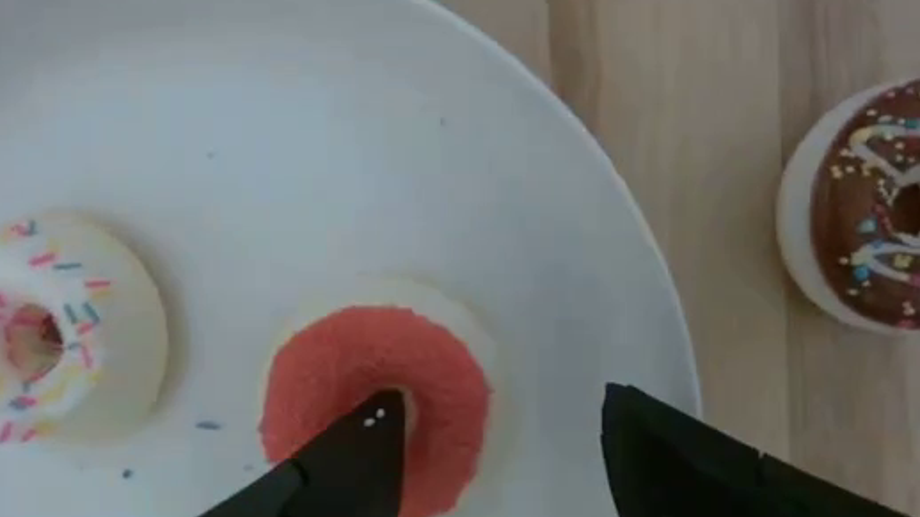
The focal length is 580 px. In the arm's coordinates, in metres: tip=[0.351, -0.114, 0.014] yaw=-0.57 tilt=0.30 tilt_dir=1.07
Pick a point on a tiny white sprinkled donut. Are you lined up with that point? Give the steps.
Tiny white sprinkled donut: at (32, 333)
Where the gripper would land: (497, 398)
Gap right in the image ~ -0.094 m
Gap up in the image ~ 0.012 m
Image right, in the arm's axes = (cos(yaw), sin(yaw)) = (cos(-0.57), sin(-0.57)) = (0.842, -0.540)
Image up, in the arm's axes = (-sin(yaw), cos(yaw)) = (0.540, 0.842)
Move = gap right * image right + gap up * image up = -0.094 * (0.842, -0.540) + 0.012 * (0.540, 0.842) = (-0.073, 0.061) m
Target = tip + move = (0.351, -0.114) + (-0.073, 0.061) = (0.278, -0.053) m
Distance to move = sqrt((-0.073)**2 + 0.061**2) = 0.095 m
Lined up (within 0.02 m)? 0.095 >= 0.02, so no
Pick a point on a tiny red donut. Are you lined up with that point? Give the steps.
Tiny red donut: at (432, 375)
Where the gripper would land: (497, 398)
Gap right in the image ~ -0.012 m
Gap up in the image ~ 0.005 m
Image right, in the arm's axes = (cos(yaw), sin(yaw)) = (cos(-0.57), sin(-0.57)) = (0.842, -0.540)
Image up, in the arm's axes = (-sin(yaw), cos(yaw)) = (0.540, 0.842)
Move = gap right * image right + gap up * image up = -0.012 * (0.842, -0.540) + 0.005 * (0.540, 0.842) = (-0.007, 0.011) m
Target = tip + move = (0.351, -0.114) + (-0.007, 0.011) = (0.344, -0.103) m
Distance to move = sqrt((-0.007)**2 + 0.011**2) = 0.013 m
Lined up (within 0.02 m)? 0.013 < 0.02, so yes
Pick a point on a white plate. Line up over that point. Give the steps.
White plate: at (228, 100)
Where the gripper would land: (497, 398)
Gap right in the image ~ -0.055 m
Gap up in the image ~ 0.060 m
Image right, in the arm's axes = (cos(yaw), sin(yaw)) = (cos(-0.57), sin(-0.57)) = (0.842, -0.540)
Image up, in the arm's axes = (-sin(yaw), cos(yaw)) = (0.540, 0.842)
Move = gap right * image right + gap up * image up = -0.055 * (0.842, -0.540) + 0.060 * (0.540, 0.842) = (-0.014, 0.080) m
Target = tip + move = (0.351, -0.114) + (-0.014, 0.080) = (0.337, -0.034) m
Distance to move = sqrt((-0.014)**2 + 0.080**2) = 0.081 m
Lined up before the move (within 0.02 m)? 0.081 >= 0.02, so no
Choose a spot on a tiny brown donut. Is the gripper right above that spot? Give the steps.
Tiny brown donut: at (912, 199)
Where the gripper would land: (497, 398)
Gap right in the image ~ 0.082 m
Gap up in the image ~ 0.038 m
Image right, in the arm's axes = (cos(yaw), sin(yaw)) = (cos(-0.57), sin(-0.57)) = (0.842, -0.540)
Image up, in the arm's axes = (-sin(yaw), cos(yaw)) = (0.540, 0.842)
Move = gap right * image right + gap up * image up = 0.082 * (0.842, -0.540) + 0.038 * (0.540, 0.842) = (0.090, -0.012) m
Target = tip + move = (0.351, -0.114) + (0.090, -0.012) = (0.441, -0.126) m
Distance to move = sqrt(0.090**2 + (-0.012)**2) = 0.091 m
Lined up (within 0.02 m)? 0.091 >= 0.02, so no
